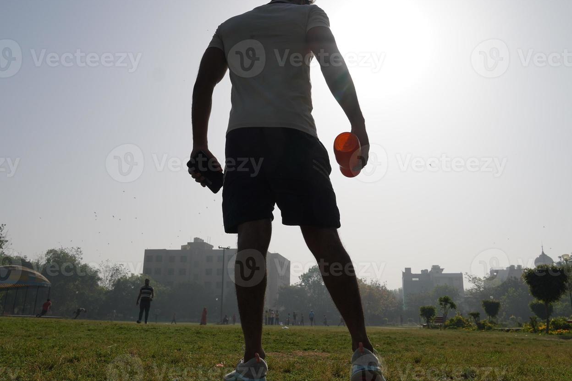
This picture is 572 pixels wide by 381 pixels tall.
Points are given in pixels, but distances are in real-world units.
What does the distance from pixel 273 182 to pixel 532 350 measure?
18.5 ft

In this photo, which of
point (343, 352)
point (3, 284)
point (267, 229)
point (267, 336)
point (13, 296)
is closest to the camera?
point (267, 229)

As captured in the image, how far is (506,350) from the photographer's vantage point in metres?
5.80

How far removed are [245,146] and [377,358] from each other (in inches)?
54.5

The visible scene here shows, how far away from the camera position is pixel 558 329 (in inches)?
839

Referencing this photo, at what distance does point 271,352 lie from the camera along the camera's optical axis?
169 inches

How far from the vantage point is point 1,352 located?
3.33 metres

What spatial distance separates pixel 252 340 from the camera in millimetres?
2290

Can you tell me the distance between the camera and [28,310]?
258 ft

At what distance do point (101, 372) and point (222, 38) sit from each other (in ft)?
7.55

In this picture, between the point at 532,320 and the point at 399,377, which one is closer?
the point at 399,377

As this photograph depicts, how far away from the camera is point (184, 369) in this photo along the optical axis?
277cm

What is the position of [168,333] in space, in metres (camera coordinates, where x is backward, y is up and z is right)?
(-6.70, -2.31, -1.90)

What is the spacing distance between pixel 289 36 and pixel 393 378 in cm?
227

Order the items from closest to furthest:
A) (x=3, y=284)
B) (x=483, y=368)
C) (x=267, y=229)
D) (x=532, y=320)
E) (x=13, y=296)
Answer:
(x=267, y=229)
(x=483, y=368)
(x=532, y=320)
(x=3, y=284)
(x=13, y=296)

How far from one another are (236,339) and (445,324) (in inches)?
1079

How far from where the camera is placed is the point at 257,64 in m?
2.68

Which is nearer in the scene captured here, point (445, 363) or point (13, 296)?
point (445, 363)

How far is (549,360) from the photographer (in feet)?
14.7

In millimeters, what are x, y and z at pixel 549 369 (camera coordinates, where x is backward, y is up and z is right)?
(-3460, -1458, 2150)

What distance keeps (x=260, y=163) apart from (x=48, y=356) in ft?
7.24

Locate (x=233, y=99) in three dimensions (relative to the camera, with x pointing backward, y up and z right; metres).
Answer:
(-2.71, 0.61, -0.35)
